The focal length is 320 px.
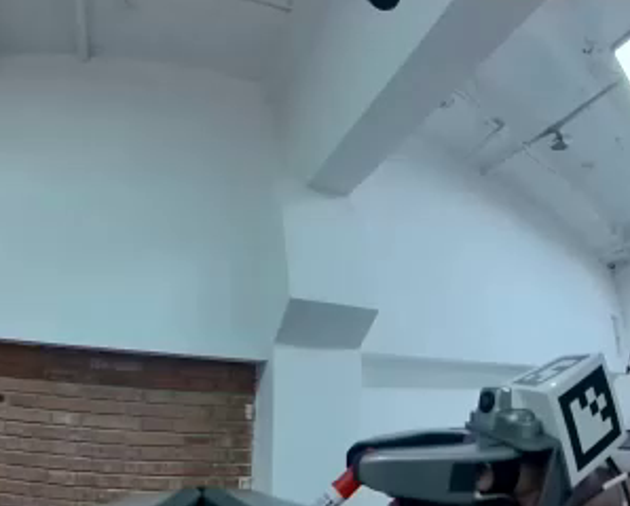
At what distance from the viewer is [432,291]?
182.0 centimetres

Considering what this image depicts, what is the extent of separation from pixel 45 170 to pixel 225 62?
1.231 m

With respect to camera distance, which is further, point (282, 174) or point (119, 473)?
point (282, 174)

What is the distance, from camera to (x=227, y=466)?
105.7cm

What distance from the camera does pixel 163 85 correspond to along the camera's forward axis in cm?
158.8

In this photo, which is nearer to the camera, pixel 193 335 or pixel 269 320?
pixel 193 335

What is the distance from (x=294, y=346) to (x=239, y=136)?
1.099 metres

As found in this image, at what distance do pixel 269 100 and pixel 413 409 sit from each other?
73.80 inches

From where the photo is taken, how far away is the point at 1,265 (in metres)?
0.807

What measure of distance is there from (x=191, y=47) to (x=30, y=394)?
197.9 cm

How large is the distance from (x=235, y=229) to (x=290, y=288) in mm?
420

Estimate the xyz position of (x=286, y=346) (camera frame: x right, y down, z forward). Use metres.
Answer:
(-0.098, 0.353, 1.202)

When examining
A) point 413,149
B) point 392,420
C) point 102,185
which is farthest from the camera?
point 413,149

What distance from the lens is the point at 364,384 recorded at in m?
1.495

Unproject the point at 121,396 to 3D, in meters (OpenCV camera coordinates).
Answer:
(-0.705, 0.534, 0.958)

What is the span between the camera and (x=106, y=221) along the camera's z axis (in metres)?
1.101

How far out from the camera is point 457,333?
1.815m

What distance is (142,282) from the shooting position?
1.073 meters

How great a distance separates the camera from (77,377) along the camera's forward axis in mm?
897

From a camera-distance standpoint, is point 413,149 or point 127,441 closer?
point 127,441

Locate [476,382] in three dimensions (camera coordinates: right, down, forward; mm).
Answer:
(1055, 742, 1953)

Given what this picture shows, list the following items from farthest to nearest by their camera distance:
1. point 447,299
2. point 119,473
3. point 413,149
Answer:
1. point 413,149
2. point 447,299
3. point 119,473

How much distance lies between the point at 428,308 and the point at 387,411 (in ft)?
1.883
